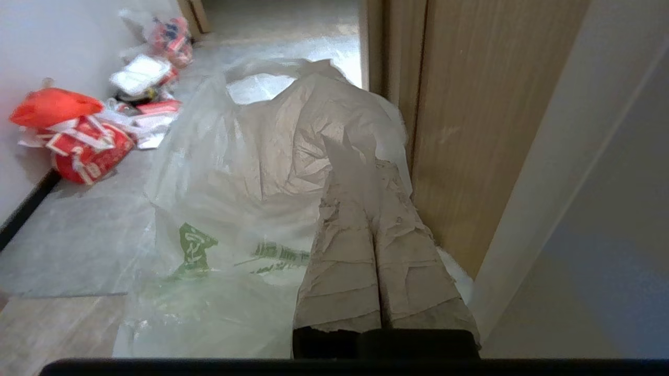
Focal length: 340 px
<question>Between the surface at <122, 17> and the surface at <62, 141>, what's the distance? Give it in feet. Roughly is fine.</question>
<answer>The vector from the surface at <122, 17> to the surface at <62, 141> has a length of 3 feet.</answer>
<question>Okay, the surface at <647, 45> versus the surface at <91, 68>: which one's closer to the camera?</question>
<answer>Between the surface at <91, 68> and the surface at <647, 45>, the nearer to the camera turns out to be the surface at <647, 45>.</answer>
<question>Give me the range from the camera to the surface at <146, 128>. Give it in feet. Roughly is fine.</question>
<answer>Along the camera's viewing axis, the surface at <146, 128> is 5 feet out.</answer>
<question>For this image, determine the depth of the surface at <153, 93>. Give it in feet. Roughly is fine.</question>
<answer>The surface at <153, 93> sits 5 feet from the camera.</answer>
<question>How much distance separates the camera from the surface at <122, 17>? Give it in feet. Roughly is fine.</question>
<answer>In camera coordinates, the surface at <122, 17> has a depth of 6 feet.</answer>
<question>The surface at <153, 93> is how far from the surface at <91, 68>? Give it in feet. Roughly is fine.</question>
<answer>The surface at <91, 68> and the surface at <153, 93> are 1 foot apart.</answer>
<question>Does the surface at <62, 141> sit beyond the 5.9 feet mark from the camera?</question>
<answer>nope</answer>
